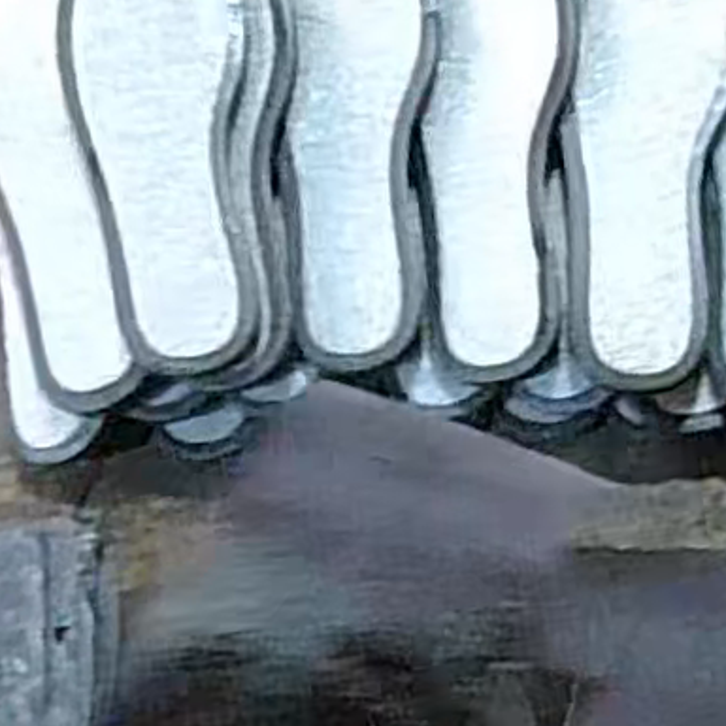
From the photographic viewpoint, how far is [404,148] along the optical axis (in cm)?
63.9

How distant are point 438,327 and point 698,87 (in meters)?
0.173

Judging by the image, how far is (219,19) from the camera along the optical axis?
638 millimetres

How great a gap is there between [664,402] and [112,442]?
26.9 cm

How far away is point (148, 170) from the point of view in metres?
0.614

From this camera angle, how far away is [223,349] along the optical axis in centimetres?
59.9

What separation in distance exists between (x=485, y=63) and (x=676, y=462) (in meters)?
0.219

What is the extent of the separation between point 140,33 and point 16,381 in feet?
0.590

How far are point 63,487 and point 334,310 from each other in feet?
0.539

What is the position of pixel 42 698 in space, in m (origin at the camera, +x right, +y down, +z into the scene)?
(-0.139, 0.147, 0.575)

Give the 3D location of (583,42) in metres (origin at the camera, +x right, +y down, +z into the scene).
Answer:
(0.110, -0.159, 0.635)

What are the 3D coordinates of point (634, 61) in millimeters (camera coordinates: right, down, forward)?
(134, -149, 630)

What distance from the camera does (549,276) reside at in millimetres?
607

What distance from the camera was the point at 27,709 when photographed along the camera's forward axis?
573mm

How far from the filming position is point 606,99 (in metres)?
0.626

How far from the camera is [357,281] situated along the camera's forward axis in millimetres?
623

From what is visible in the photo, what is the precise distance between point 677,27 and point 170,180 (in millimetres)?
260

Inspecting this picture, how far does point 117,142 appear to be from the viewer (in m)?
0.619
